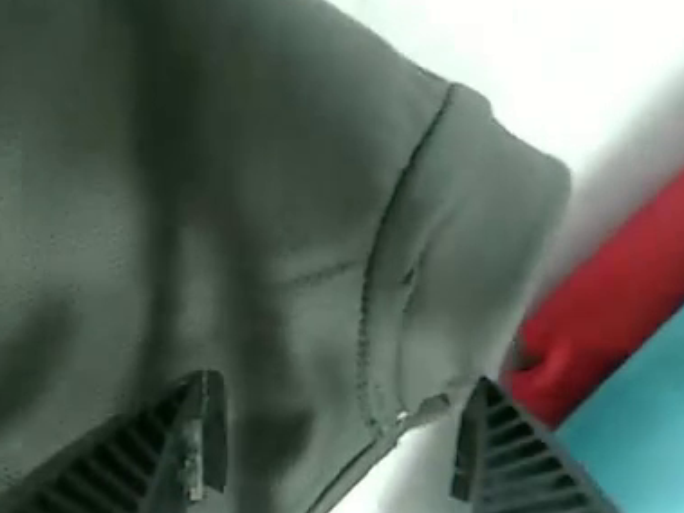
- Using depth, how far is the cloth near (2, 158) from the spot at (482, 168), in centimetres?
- Approx. 8.7 centimetres
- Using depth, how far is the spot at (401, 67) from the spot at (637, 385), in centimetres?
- Approx. 6.8 centimetres
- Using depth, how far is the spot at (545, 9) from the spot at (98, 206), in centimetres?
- Approx. 9.0 centimetres
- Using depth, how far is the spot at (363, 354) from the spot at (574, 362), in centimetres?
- Approx. 3.8 centimetres
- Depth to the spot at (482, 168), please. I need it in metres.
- Approx. 0.148 metres
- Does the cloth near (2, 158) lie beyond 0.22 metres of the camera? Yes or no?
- No
